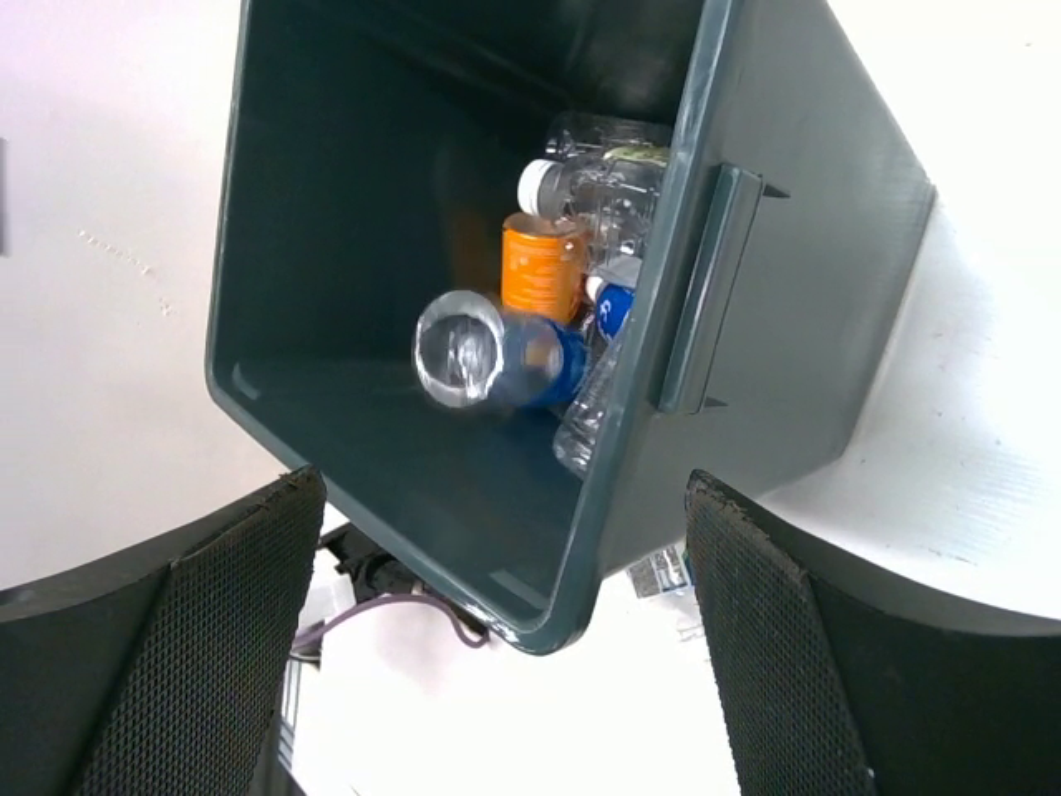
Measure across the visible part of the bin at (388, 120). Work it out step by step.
True span ≈ 43.3 cm
Edges: (211, 326), (889, 326)
Apparent span = 889 − 211 = 678 px
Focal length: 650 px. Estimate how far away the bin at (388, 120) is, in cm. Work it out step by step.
Distance from the camera = focal length × true span ÷ apparent span = 650 × 43.3 ÷ 678 = 41.5 cm
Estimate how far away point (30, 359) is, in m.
0.709
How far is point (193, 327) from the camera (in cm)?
82.7
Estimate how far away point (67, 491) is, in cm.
77.3
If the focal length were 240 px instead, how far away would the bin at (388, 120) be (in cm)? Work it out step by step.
Distance from the camera = focal length × true span ÷ apparent span = 240 × 43.3 ÷ 678 = 15.3 cm
